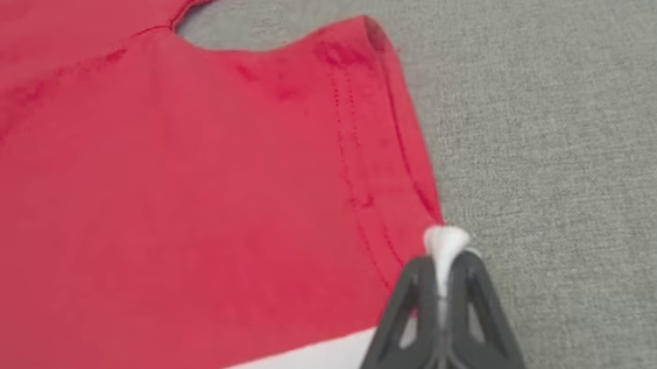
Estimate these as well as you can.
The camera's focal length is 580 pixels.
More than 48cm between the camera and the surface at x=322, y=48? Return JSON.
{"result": false}
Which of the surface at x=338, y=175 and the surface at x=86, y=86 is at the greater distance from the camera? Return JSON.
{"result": "surface at x=86, y=86"}
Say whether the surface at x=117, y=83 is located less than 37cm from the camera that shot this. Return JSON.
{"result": true}
